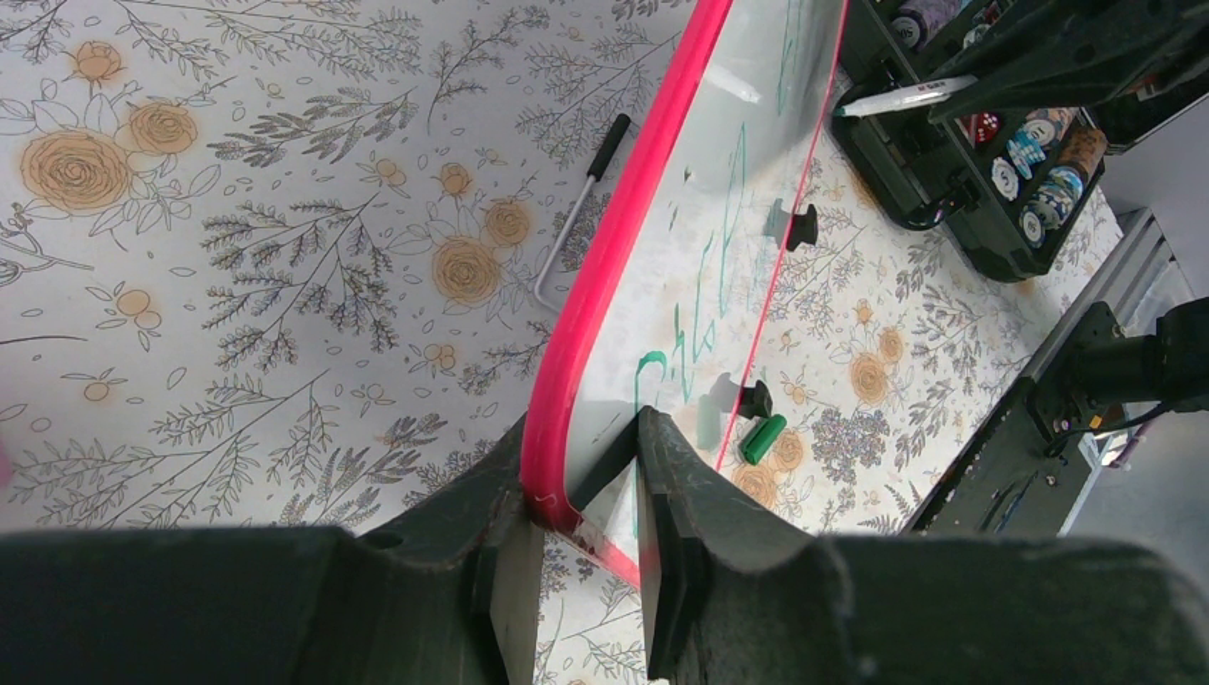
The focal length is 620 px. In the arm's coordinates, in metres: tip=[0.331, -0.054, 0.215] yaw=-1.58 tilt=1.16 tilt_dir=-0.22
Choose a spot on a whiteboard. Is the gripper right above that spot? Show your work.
Whiteboard: pixel (636, 367)
Where the gripper would land: (598, 426)
Error right in the picture ≈ -0.002 m
Error up in the picture ≈ 0.010 m
Picture right, in the arm's axes = (cos(yaw), sin(yaw)) = (cos(-1.58), sin(-1.58)) = (-0.009, -1.000)
Picture up, in the arm's axes = (-sin(yaw), cos(yaw)) = (1.000, -0.009)
Move = error right × picture right + error up × picture up = -0.002 × (-0.009, -1.000) + 0.010 × (1.000, -0.009) = (0.010, 0.002) m
Target = tip + move = (0.331, -0.054) + (0.010, 0.002) = (0.341, -0.052) m
Distance to move = √(0.010² + 0.002²) = 0.010 m
Lined up (within 0.02 m)? 0.010 < 0.02, so yes
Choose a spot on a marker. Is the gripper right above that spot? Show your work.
Marker: pixel (925, 93)
Where the gripper would land: (598, 426)
Error right in the picture ≈ 0.197 m
Error up in the picture ≈ 0.180 m
Picture right, in the arm's axes = (cos(yaw), sin(yaw)) = (cos(-1.58), sin(-1.58)) = (-0.009, -1.000)
Picture up, in the arm's axes = (-sin(yaw), cos(yaw)) = (1.000, -0.009)
Move = error right × picture right + error up × picture up = 0.197 × (-0.009, -1.000) + 0.180 × (1.000, -0.009) = (0.178, -0.199) m
Target = tip + move = (0.331, -0.054) + (0.178, -0.199) = (0.509, -0.253) m
Distance to move = √(0.178² + (-0.199)²) = 0.267 m
Lined up (within 0.02 m)? 0.267 ≥ 0.02, so no
